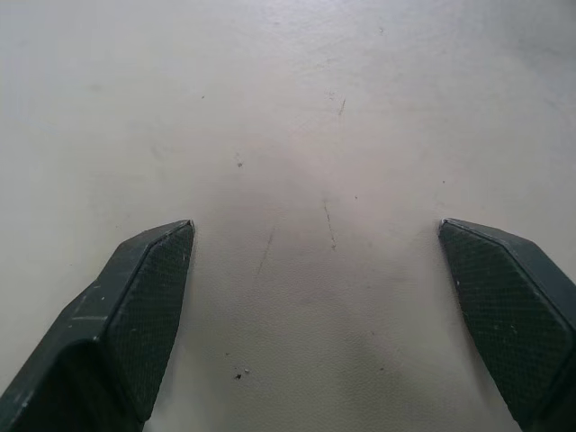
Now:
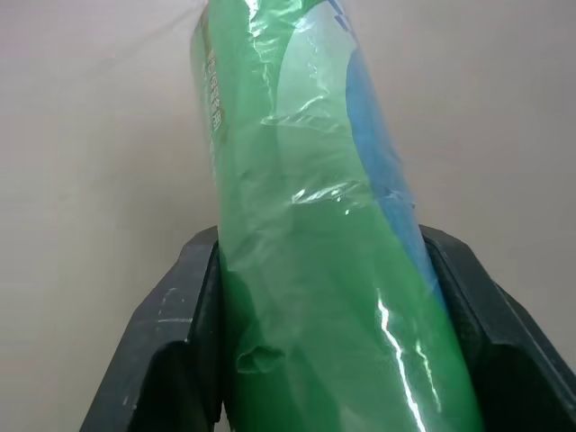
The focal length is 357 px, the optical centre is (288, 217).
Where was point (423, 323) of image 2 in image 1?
out of view
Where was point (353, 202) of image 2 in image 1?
out of view
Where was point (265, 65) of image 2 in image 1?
out of view
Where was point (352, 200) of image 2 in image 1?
out of view
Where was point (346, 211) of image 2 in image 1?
out of view
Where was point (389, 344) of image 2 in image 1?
out of view
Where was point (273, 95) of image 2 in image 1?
out of view
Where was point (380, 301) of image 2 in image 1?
out of view
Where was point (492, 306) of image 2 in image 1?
on the gripper
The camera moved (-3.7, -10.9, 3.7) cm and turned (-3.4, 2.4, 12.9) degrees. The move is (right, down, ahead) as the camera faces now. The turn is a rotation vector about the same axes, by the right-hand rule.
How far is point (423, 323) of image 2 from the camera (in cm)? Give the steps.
Same point in image 1: out of view, so can't triangulate
Depth by eye ≈ 6.0 cm
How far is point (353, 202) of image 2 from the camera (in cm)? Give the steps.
Same point in image 1: out of view, so can't triangulate
Depth by eye ≈ 6.6 cm
